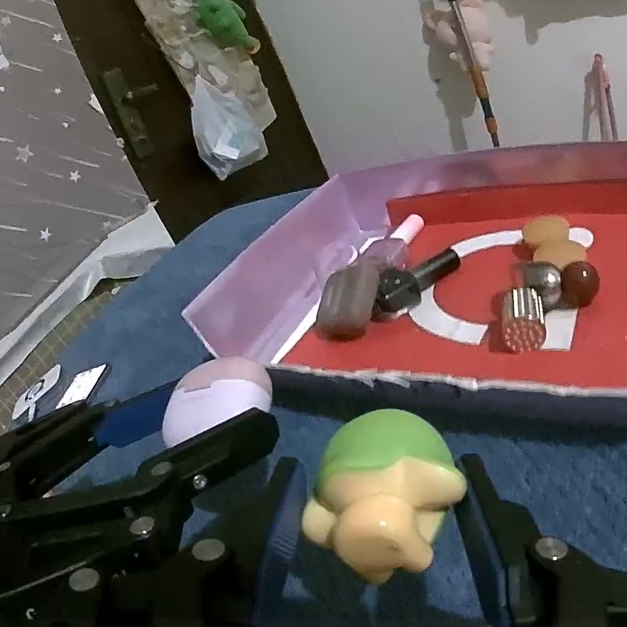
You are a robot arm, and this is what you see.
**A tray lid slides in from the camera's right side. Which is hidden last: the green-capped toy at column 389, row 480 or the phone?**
The phone.

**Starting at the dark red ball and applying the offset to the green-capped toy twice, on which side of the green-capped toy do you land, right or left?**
Left.

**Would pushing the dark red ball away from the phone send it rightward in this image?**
Yes.

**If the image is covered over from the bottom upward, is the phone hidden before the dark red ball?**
Yes.

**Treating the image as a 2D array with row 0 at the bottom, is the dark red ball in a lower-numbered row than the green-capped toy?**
No.

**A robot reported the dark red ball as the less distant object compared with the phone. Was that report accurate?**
Yes.

